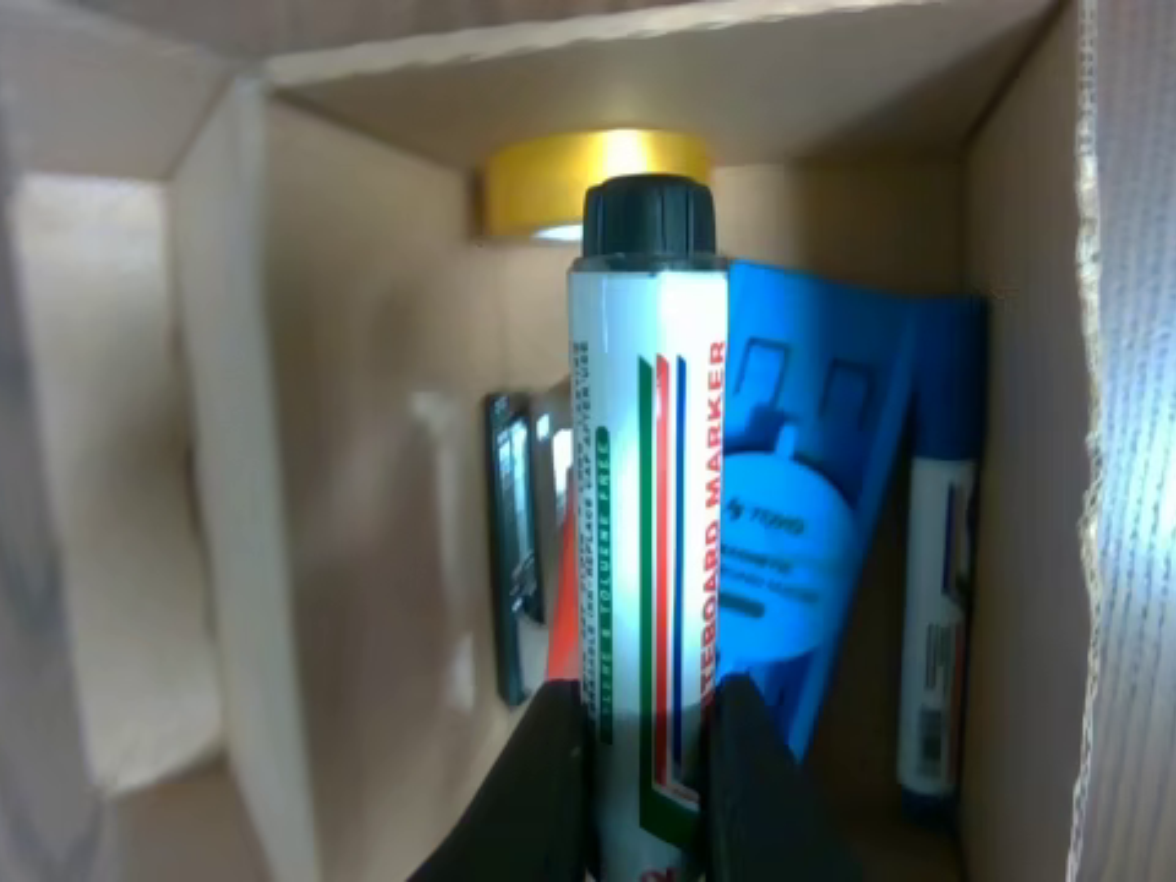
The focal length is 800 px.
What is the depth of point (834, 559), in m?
0.198
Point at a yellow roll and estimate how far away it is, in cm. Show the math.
Location: (542, 172)
Edges: (483, 198), (703, 148)
Size in the image = √((703 - 483)² + (198 - 148)²) = 226 px
Real size ≈ 5.5 cm
Distance = focal length × real size / size in the image = 800 × 5.5 / 226 = 19.5 cm
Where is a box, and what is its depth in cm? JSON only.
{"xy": [287, 292], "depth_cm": 15.2}
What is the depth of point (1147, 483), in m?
0.203
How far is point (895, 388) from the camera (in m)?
0.195
